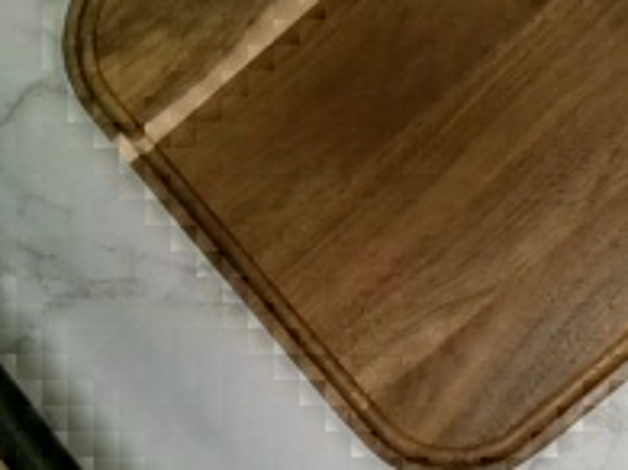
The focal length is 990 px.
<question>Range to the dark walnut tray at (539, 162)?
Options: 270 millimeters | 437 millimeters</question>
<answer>437 millimeters</answer>
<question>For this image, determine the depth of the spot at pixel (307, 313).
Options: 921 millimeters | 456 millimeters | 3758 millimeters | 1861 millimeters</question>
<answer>456 millimeters</answer>
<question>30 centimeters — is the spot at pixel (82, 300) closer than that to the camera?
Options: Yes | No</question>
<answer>No</answer>
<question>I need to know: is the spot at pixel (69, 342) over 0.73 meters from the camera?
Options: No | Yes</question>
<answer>No</answer>
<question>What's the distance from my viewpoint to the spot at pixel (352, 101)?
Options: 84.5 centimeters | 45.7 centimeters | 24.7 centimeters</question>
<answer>45.7 centimeters</answer>
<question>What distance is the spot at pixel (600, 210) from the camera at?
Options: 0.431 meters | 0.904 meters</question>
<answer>0.431 meters</answer>
